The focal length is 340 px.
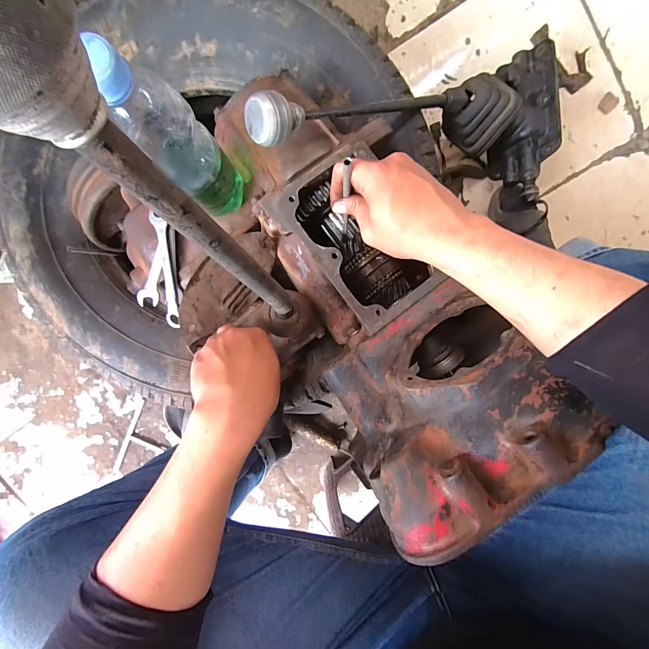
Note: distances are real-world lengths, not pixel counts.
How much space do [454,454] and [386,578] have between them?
7.21 inches

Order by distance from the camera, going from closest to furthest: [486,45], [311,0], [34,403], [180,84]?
[311,0], [180,84], [486,45], [34,403]

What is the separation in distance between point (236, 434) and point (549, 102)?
0.69 m

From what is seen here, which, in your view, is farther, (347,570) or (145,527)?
(347,570)

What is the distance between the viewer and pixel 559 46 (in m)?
0.64

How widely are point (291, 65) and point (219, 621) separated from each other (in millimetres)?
667

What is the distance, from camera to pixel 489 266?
26.8cm

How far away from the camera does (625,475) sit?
0.29 meters

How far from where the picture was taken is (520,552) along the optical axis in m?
0.34

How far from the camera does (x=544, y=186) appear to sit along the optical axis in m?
0.69

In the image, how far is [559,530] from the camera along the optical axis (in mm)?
318

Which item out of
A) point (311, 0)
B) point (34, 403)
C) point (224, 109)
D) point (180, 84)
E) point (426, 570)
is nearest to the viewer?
point (426, 570)

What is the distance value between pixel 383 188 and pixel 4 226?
0.58 metres

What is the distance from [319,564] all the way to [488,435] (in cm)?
24.0

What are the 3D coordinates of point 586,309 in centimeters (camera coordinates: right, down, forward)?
(18.3, -1.1, 23.4)

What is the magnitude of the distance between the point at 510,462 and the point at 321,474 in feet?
1.79

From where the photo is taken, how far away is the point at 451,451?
1.058 feet

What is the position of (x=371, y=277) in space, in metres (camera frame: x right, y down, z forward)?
(0.064, -0.064, 0.456)

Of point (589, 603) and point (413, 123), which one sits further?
point (413, 123)

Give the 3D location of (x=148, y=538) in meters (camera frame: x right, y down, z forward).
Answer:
(-0.128, 0.155, 0.243)

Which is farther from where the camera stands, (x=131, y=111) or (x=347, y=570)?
(x=347, y=570)

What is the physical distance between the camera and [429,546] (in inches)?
11.57

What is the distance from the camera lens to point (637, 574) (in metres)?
0.27
